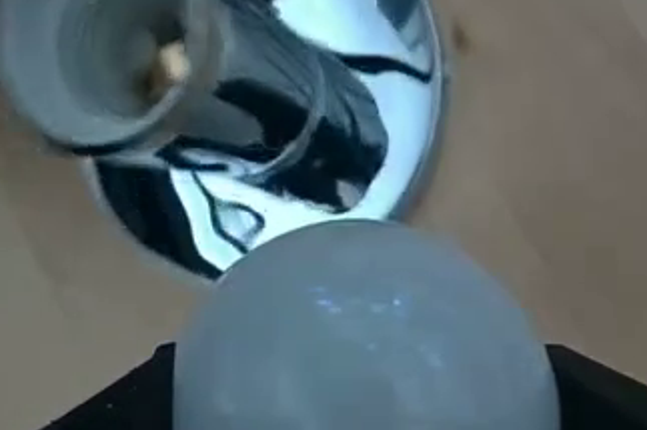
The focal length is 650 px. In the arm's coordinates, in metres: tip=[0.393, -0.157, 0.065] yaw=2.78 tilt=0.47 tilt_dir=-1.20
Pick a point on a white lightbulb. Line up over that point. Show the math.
White lightbulb: pixel (355, 391)
Going straight down, the gripper lands at: (365, 365)
Gap right in the picture ≈ 0.006 m
Gap up in the picture ≈ 0.002 m
Picture right, in the arm's axes = (cos(yaw), sin(yaw)) = (cos(2.78), sin(2.78)) = (-0.935, 0.354)
Picture up, in the arm's axes = (-sin(yaw), cos(yaw)) = (-0.354, -0.935)
Move = gap right * picture right + gap up * picture up = 0.006 * (-0.935, 0.354) + 0.002 * (-0.354, -0.935) = (-0.006, 0.000) m
New position = tip + move = (0.393, -0.157) + (-0.006, 0.000) = (0.387, -0.157) m
Length of the move = sqrt((-0.006)^2 + 0.000^2) = 0.006 m
Lined up before moving (within 0.02 m)? 0.006 < 0.02, so yes
